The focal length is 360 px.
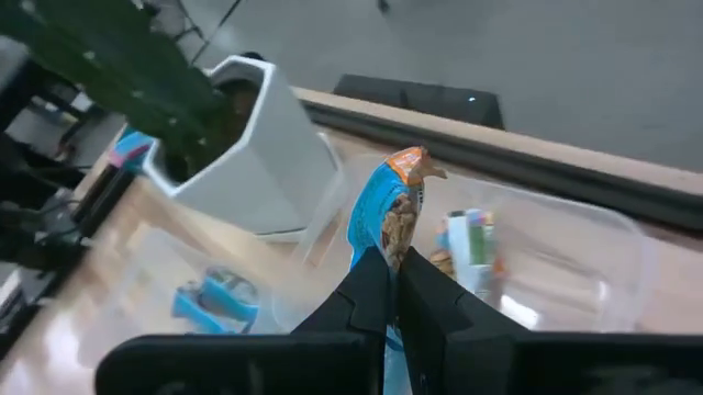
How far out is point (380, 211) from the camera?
0.101 m

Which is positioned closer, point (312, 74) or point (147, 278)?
point (147, 278)

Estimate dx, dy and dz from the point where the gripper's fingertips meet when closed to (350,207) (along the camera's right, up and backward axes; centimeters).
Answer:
(-1.2, 1.0, -24.9)

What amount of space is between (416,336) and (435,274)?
1.6 centimetres

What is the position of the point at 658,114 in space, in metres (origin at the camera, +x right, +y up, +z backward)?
(0.867, 0.240, -0.996)

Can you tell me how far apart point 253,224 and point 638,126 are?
1162mm

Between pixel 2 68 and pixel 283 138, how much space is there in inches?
40.51

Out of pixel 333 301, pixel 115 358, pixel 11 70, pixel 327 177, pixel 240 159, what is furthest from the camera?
pixel 11 70

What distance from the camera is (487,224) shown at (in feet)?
0.863

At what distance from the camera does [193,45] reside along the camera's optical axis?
273.2 cm

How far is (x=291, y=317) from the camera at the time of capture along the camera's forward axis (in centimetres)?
32.4

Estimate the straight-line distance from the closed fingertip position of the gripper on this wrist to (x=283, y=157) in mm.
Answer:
190

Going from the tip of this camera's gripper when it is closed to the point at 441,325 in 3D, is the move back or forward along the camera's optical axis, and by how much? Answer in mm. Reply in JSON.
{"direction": "back", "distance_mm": 48}

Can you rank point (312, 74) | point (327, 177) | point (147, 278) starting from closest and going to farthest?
1. point (327, 177)
2. point (147, 278)
3. point (312, 74)

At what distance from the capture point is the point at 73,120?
2954 mm

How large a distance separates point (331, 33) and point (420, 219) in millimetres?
1909

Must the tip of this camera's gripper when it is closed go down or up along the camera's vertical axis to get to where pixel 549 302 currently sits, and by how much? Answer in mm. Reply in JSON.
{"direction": "down", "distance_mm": 53}

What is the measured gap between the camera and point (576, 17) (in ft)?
4.201

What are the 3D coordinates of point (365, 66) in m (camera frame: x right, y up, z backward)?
(0.061, 0.642, -1.713)

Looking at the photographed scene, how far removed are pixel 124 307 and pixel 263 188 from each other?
32.2 centimetres

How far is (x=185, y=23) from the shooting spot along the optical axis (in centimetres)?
277.1

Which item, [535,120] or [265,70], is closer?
[265,70]

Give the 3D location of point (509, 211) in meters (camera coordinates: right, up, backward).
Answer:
(0.126, -0.010, -0.285)

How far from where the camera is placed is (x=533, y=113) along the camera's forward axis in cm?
119.3

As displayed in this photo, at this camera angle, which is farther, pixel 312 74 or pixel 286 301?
pixel 312 74

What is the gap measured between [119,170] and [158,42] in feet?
1.593

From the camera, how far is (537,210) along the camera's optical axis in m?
0.276
